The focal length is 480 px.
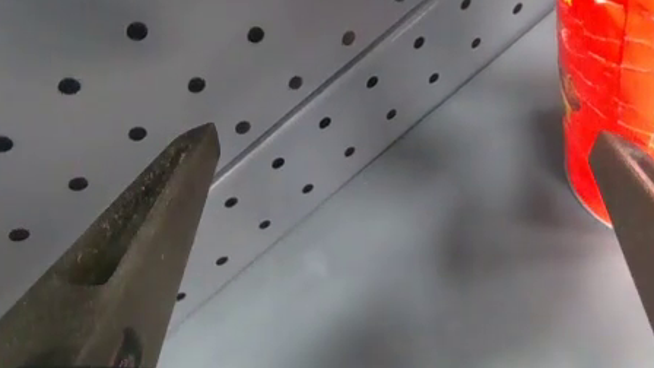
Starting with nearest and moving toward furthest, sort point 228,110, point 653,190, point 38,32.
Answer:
point 653,190
point 38,32
point 228,110

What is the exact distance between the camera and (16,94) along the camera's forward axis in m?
0.15

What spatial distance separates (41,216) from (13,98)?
0.05 meters

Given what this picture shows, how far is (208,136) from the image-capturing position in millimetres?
123

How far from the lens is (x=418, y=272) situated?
7.44 inches

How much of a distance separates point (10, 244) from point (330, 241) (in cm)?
11.9

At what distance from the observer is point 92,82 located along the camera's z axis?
155mm

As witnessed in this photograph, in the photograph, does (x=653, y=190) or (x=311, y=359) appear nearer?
(x=653, y=190)

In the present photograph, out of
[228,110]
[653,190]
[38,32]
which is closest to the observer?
[653,190]

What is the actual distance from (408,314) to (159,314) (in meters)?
0.11

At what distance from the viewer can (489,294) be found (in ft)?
0.57

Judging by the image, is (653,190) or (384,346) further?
(384,346)

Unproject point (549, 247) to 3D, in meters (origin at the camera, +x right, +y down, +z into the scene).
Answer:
(0.083, 0.024, 0.171)

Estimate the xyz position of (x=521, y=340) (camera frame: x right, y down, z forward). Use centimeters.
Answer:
(6.8, 5.4, 16.1)

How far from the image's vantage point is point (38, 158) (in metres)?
0.16

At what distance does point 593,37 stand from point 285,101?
11.9cm

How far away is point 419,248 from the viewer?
0.633 ft

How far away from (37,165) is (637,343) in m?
0.20

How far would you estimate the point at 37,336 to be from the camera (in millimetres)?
72

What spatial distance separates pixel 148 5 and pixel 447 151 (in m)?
0.13

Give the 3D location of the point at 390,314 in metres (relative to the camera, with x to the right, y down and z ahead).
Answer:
(0.025, 0.051, 0.186)

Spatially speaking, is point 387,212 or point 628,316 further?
point 387,212

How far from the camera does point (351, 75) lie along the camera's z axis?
19.4cm
